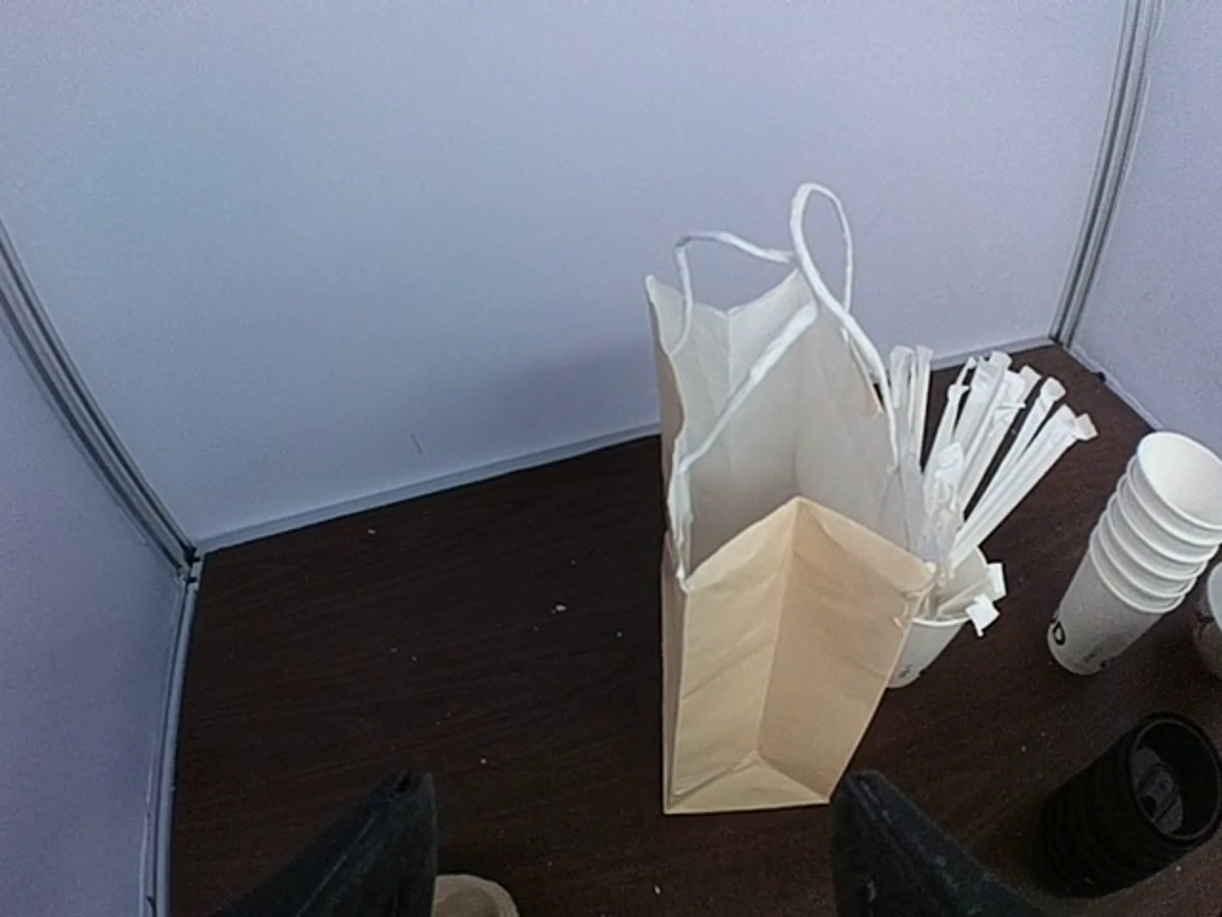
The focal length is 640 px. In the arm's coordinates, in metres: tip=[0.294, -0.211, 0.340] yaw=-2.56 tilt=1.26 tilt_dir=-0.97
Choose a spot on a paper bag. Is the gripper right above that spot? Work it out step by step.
Paper bag: at (795, 591)
Spot straight below the gripper: below the image
Error right in the image ≈ 0.058 m
Error up in the image ≈ 0.122 m
Image right, in the arm's axes = (cos(yaw), sin(yaw)) = (cos(-2.56), sin(-2.56)) = (-0.836, -0.549)
Image up, in the arm's axes = (-sin(yaw), cos(yaw)) = (0.549, -0.836)
Move = error right · image right + error up · image up = 0.058 · (-0.836, -0.549) + 0.122 · (0.549, -0.836) = (0.018, -0.134) m
New position = tip + move = (0.294, -0.211) + (0.018, -0.134) = (0.312, -0.345) m
Length of the move = √(0.018² + (-0.134)²) = 0.135 m
Lined up (within 0.02 m)? 0.135 ≥ 0.02, so no
